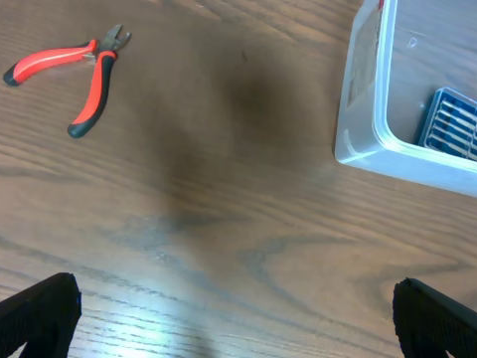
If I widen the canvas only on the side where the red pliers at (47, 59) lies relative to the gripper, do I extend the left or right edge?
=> left
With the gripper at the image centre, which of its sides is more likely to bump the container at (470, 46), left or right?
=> right
